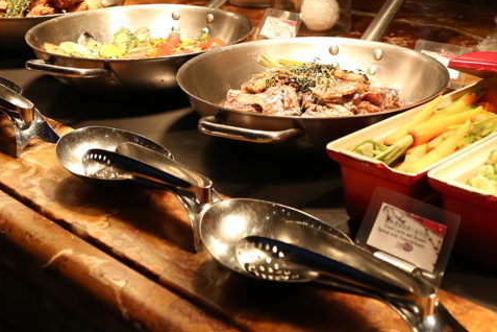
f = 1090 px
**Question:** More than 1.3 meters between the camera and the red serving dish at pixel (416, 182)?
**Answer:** nope

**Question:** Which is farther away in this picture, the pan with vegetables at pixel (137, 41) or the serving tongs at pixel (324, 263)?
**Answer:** pan with vegetables

